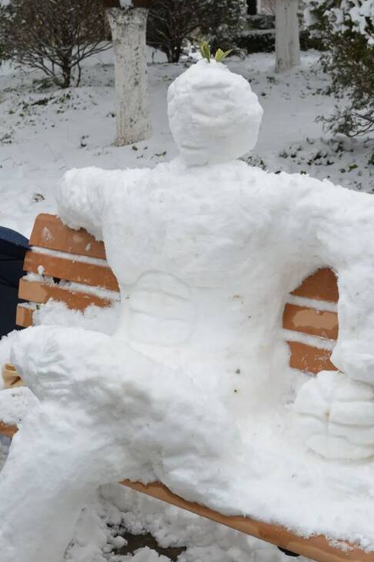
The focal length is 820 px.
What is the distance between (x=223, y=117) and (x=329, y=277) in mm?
618

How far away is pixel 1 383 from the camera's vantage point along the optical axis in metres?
3.31

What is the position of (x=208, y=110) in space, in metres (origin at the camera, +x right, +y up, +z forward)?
(0.07, 0.54, 2.59)

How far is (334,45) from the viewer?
7.23 m

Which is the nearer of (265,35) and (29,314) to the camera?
(29,314)

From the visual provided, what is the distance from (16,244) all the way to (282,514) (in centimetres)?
168

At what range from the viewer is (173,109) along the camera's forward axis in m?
2.68

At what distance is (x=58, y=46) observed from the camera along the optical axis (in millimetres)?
11574

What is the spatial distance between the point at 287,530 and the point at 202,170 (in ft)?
3.81

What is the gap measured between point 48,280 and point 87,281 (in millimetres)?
225

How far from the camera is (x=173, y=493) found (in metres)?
2.40

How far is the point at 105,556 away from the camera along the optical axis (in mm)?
2996

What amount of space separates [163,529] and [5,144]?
7.64 metres

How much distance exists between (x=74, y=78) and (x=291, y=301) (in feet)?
34.4

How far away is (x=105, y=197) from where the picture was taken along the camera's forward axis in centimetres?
290

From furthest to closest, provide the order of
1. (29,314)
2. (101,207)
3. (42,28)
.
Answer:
(42,28)
(29,314)
(101,207)

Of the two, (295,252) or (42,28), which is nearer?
(295,252)

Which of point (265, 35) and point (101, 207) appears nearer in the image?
point (101, 207)

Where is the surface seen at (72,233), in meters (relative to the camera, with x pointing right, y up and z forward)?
(-0.46, 0.19, 3.28)

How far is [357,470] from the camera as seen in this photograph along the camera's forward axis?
7.77ft

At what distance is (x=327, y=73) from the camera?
11.5 meters

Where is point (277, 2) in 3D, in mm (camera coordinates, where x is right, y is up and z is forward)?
(1255, 3851, 11300)

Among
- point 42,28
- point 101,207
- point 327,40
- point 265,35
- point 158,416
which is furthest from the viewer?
point 265,35
